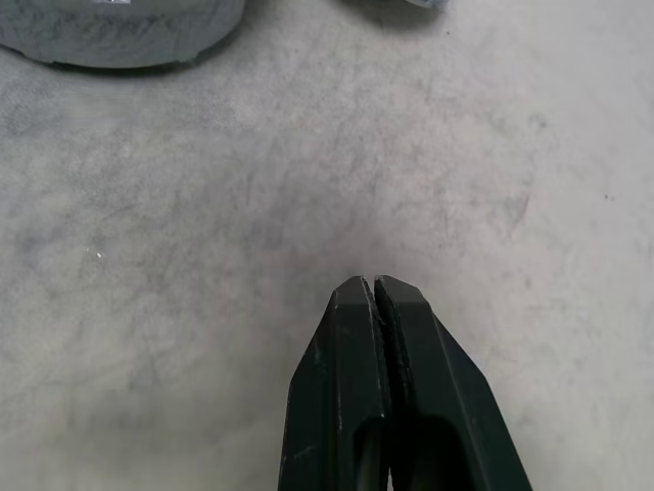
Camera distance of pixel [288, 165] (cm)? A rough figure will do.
12
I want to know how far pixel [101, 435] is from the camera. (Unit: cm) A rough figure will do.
9
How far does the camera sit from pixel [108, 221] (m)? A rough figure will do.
0.10
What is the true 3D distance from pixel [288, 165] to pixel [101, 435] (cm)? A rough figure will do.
8
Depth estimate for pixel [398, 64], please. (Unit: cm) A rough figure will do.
15
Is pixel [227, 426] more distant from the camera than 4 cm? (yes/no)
Yes
